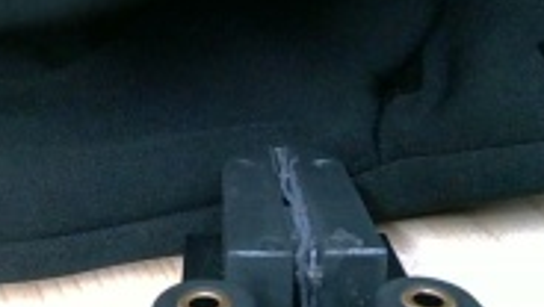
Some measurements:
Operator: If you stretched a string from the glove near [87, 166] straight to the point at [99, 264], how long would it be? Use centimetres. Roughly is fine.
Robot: 2 centimetres
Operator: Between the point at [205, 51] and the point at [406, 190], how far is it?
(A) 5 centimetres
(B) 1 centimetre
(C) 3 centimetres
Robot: A
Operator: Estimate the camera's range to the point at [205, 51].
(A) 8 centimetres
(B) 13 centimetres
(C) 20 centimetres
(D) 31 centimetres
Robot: B
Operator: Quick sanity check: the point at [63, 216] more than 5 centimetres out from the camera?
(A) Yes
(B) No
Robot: A
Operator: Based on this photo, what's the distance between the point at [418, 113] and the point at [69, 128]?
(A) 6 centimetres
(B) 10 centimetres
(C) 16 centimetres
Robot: A
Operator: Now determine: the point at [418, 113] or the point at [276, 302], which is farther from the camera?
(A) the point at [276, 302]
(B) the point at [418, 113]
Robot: B
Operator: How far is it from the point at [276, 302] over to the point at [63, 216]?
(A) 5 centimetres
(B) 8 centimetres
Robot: A
